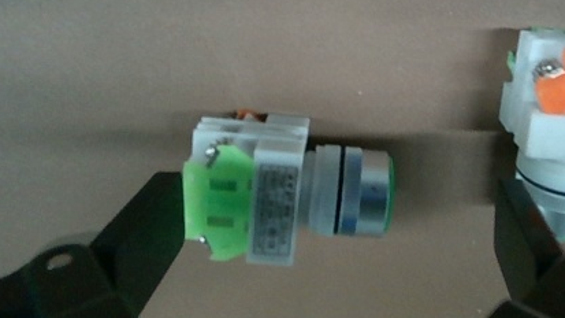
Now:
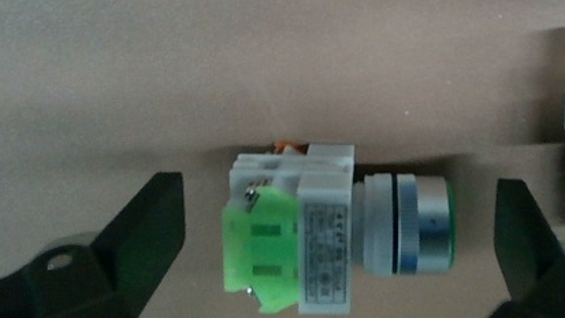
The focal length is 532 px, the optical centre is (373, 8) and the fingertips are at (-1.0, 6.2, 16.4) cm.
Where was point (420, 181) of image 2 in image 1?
[366, 154]
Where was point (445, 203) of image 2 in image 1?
[386, 175]
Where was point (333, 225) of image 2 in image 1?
[284, 185]
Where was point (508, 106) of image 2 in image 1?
[450, 94]
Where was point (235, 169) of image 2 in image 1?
[199, 129]
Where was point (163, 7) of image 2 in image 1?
out of view
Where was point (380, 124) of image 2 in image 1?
[335, 101]
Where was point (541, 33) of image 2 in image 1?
[485, 31]
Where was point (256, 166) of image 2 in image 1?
[218, 128]
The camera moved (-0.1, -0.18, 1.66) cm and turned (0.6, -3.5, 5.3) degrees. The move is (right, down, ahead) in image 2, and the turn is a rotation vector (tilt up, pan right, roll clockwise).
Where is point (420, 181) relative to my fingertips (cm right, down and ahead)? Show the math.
Match in image 1: (366, 154)
Lens distortion: small
Corrected for the turn = (366, 154) rotated by (-0.6, 3.5, -5.3) degrees = (412, 159)
Parallax in y = 159 - 181 = -22 px
Pixels from centre = 159 - 8 = 151 px
Depth = (focal length * move down - pixels from centre * move ahead) / parallax = (532 * (-0.18) - 151 * 1.66) / (-22) = (-95.76 - 250.66) / (-22) = -346.42 / (-22) = 15.7 cm
Right of the camera = (x - centre x) * depth / focal length = (420 - 373) * 15.7 / 532 = 1.4 cm
Down from the camera = (y - centre y) * depth / focal length = (181 - 8) * 15.7 / 532 = 5.1 cm
From the fingertips = (right, down, depth) - fingertips = (1.4, 5.1, 15.7) - (-1.0, 6.2, 16.4) = (2.4, -1.1, -0.7) cm
Between the fingers? maybe
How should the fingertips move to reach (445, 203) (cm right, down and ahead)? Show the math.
Match in image 1: (386, 175)
Lens distortion: small
Corrected for the turn = (386, 175) rotated by (-0.6, 3.5, -5.3) degrees = (434, 178)
Parallax in y = 178 - 203 = -25 px
Pixels from centre = 178 - 8 = 170 px
Depth = (focal length * move down - pixels from centre * move ahead) / parallax = (532 * (-0.18) - 170 * 1.66) / (-25) = (-95.76 - 282.2) / (-25) = -377.96 / (-25) = 15.1 cm
Right of the camera = (x - centre x) * depth / focal length = (445 - 373) * 15.1 / 532 = 2.0 cm
Down from the camera = (y - centre y) * depth / focal length = (203 - 8) * 15.1 / 532 = 5.5 cm
From the fingertips = (right, down, depth) - fingertips = (2.0, 5.5, 15.1) - (-1.0, 6.2, 16.4) = (3.0, -0.7, -1.3) cm
Between the fingers? maybe
